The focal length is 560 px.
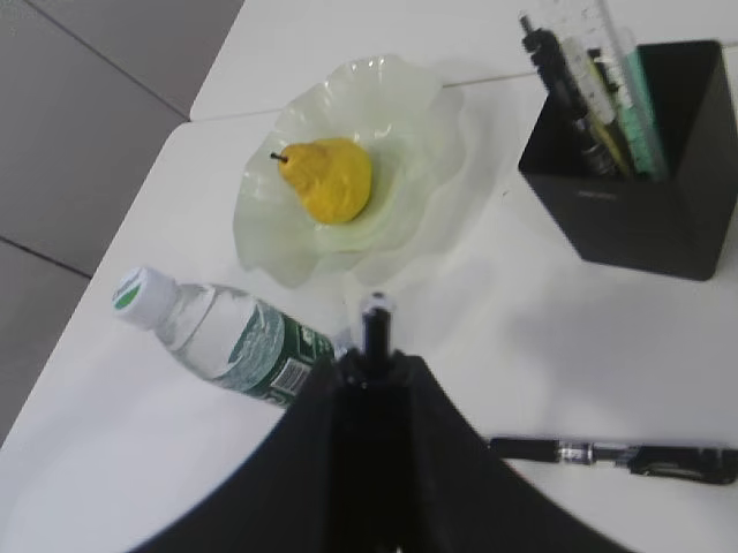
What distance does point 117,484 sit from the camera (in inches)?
21.32

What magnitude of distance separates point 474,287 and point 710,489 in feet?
0.584

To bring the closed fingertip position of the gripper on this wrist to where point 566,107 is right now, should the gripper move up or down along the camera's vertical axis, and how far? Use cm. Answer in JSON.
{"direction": "up", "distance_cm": 10.1}

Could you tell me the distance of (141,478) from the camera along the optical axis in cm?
52.3

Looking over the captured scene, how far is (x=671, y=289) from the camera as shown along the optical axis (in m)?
0.317

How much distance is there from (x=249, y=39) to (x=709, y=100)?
2.281ft

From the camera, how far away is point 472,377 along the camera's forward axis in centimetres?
36.7

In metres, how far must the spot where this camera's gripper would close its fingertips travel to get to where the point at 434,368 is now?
0.275

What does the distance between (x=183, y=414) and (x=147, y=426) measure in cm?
5.3

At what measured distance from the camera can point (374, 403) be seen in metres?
0.102

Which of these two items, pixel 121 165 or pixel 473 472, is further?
pixel 121 165

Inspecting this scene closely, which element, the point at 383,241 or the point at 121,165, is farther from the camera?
the point at 121,165

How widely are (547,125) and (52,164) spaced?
3.688 ft

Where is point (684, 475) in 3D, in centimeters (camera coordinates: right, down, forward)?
(14.8, 10.5, 27.0)

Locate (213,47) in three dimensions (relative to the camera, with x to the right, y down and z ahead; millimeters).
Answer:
(-384, -504, 1386)

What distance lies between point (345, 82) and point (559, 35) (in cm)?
27.2

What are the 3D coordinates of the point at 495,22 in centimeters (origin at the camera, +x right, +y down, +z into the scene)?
(11.0, -20.8, 50.8)

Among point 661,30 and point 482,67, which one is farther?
point 482,67

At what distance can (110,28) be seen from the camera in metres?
1.202

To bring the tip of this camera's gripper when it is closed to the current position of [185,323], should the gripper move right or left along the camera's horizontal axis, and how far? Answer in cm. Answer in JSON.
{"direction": "left", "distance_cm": 10.8}

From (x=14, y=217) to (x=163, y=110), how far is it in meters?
0.392

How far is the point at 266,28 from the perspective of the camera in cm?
79.7

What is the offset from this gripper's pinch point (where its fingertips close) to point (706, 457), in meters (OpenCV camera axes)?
(0.158, 0.070, 0.146)

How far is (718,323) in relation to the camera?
296 millimetres

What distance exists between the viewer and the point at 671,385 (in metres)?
0.296

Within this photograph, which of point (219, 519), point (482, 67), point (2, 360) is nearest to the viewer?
point (219, 519)

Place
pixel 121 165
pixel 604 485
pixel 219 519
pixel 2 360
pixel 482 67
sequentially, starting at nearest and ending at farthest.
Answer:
pixel 219 519
pixel 604 485
pixel 482 67
pixel 2 360
pixel 121 165
